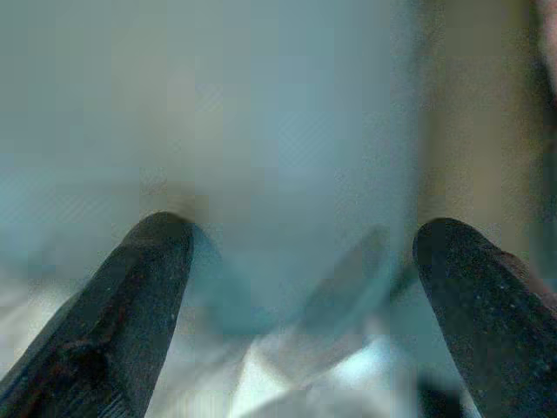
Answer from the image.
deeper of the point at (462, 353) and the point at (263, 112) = the point at (263, 112)
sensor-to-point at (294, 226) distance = 11 centimeters
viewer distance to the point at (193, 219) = 11 centimeters
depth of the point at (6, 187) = 9 centimeters
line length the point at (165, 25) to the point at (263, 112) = 3 centimeters
